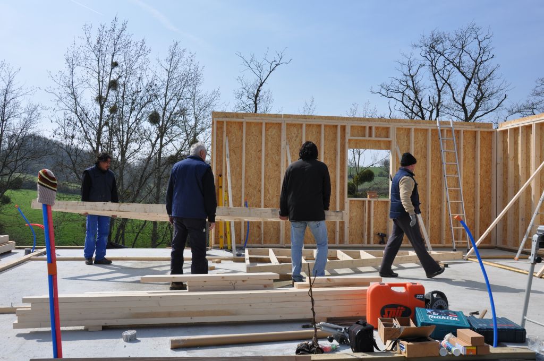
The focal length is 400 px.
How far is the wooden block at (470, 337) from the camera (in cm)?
276.2
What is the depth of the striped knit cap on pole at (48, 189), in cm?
190.1
